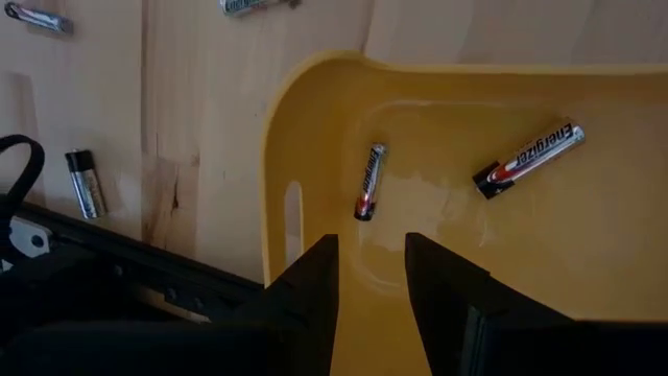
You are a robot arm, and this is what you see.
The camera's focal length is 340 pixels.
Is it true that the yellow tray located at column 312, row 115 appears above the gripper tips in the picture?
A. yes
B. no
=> A
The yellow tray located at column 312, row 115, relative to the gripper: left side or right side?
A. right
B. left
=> B
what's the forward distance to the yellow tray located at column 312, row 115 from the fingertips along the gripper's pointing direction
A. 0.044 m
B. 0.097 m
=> A
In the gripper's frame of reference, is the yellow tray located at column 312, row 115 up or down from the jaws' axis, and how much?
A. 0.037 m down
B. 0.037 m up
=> B
